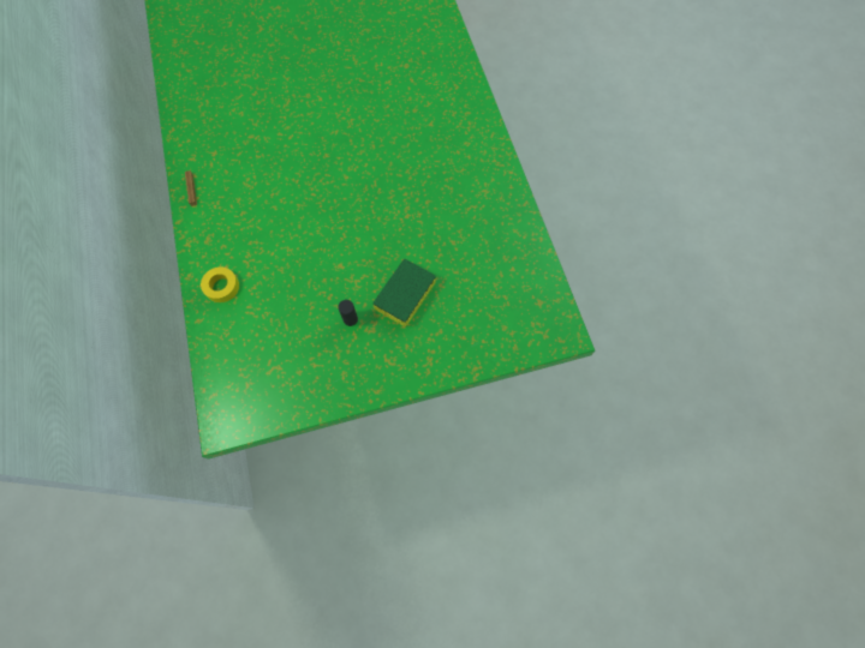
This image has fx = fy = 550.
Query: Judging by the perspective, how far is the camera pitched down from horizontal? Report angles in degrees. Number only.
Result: 69
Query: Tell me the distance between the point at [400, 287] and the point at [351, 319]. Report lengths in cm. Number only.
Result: 9.8
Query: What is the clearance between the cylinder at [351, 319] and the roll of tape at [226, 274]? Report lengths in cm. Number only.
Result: 19.0
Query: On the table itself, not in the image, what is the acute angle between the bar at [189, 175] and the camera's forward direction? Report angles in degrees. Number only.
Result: 15
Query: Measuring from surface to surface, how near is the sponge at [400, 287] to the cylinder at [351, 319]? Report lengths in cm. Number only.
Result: 3.1
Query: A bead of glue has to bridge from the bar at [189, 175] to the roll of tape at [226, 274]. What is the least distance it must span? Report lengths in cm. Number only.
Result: 14.9
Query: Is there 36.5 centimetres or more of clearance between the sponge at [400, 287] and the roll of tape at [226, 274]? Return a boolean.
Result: false
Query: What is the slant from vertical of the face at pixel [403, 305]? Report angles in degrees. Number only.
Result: 90
